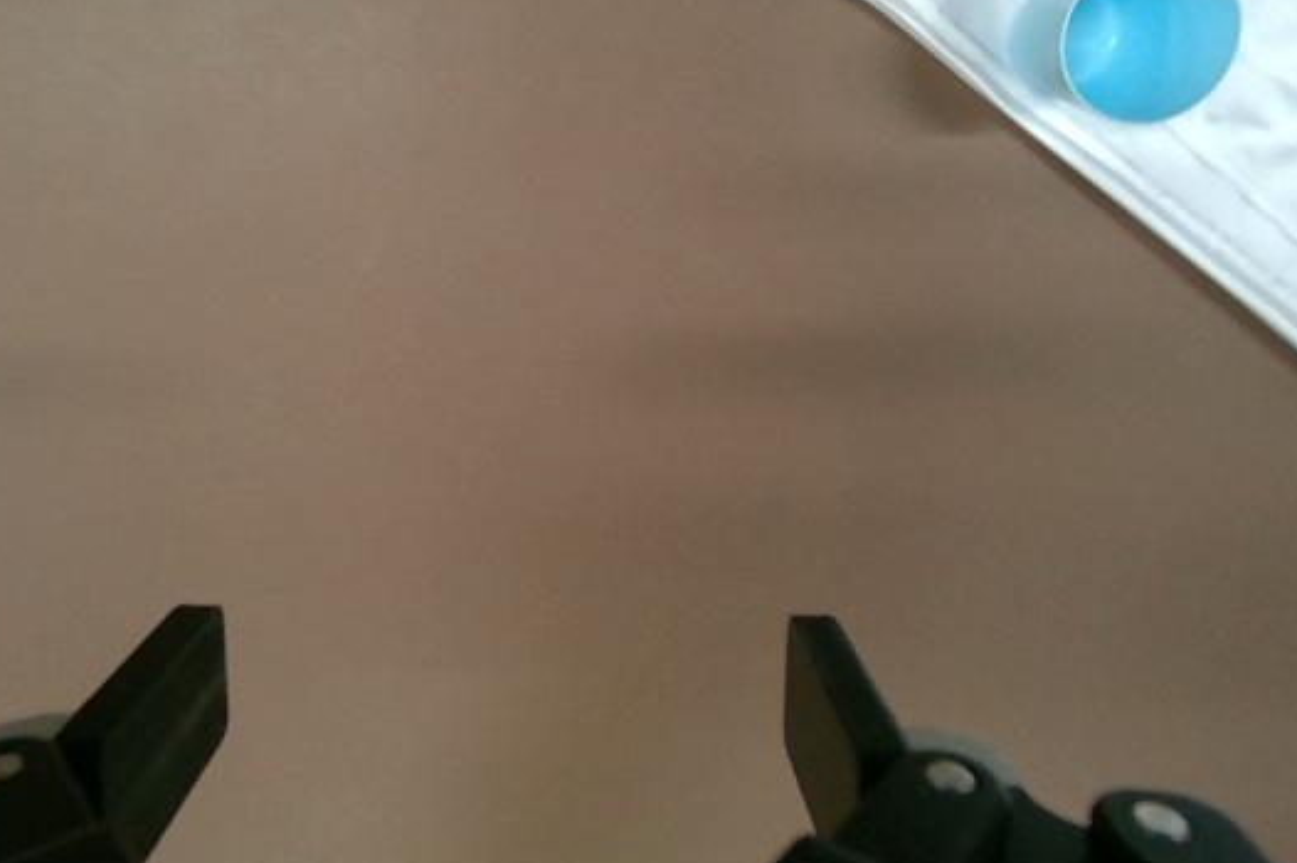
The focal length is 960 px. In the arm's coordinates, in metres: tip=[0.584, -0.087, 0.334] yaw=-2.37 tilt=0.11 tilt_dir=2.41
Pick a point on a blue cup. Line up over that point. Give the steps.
Blue cup: pixel (1137, 30)
Going straight down, the gripper lands at: (542, 290)
Offset right in the picture ≈ 0.285 m
Offset up in the picture ≈ 0.123 m
Picture right, in the arm's axes = (cos(yaw), sin(yaw)) = (cos(-2.37), sin(-2.37)) = (-0.717, -0.697)
Picture up, in the arm's axes = (-sin(yaw), cos(yaw)) = (0.697, -0.717)
Move = offset right × picture right + offset up × picture up = 0.285 × (-0.717, -0.697) + 0.123 × (0.697, -0.717) = (-0.119, -0.287) m
Goal = tip + move = (0.584, -0.087) + (-0.119, -0.287) = (0.465, -0.374) m
Length of the move = √((-0.119)² + (-0.287)²) = 0.311 m
Lined up to begin with (within 0.02 m)? 0.311 ≥ 0.02, so no
